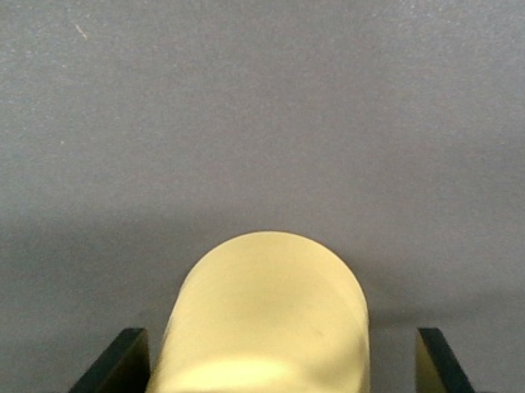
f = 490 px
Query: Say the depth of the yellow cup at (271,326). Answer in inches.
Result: 4.9 inches
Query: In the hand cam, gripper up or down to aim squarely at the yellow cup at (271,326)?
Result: Up
